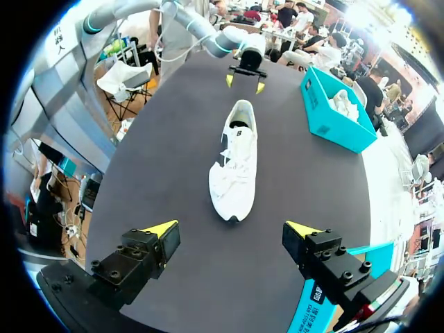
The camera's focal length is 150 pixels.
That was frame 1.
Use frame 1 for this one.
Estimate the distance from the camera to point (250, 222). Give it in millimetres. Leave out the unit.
334
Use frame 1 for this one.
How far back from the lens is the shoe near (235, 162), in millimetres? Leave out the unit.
304
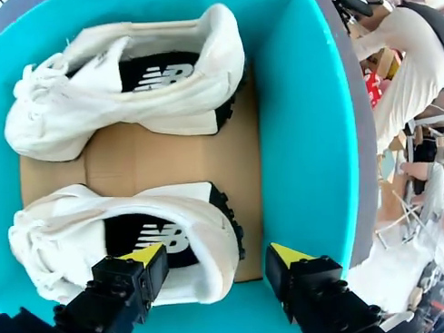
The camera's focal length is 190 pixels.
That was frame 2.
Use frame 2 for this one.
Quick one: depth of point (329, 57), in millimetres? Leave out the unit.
89
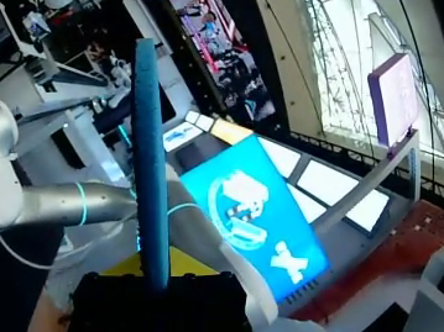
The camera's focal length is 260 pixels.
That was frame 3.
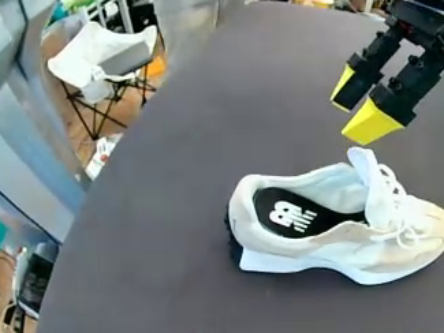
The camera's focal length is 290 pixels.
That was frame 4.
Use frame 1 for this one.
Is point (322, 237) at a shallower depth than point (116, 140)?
Yes
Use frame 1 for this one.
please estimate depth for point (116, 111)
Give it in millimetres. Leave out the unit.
1366
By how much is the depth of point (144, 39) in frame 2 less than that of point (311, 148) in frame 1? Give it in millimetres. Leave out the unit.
322
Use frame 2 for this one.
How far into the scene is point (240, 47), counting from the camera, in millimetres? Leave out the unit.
107
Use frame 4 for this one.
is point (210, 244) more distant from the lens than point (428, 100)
No
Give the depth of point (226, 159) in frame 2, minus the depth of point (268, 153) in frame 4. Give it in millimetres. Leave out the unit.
-240
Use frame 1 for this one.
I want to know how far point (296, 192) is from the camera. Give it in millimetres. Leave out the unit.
377
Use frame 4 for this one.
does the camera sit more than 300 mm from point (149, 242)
Yes
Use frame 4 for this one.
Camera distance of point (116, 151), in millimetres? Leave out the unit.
525
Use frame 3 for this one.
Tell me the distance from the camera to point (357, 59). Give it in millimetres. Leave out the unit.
4660
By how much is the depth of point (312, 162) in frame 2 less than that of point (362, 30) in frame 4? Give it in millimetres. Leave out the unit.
591
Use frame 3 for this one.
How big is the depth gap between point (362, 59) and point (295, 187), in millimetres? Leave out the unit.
814
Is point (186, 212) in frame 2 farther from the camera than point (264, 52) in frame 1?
No
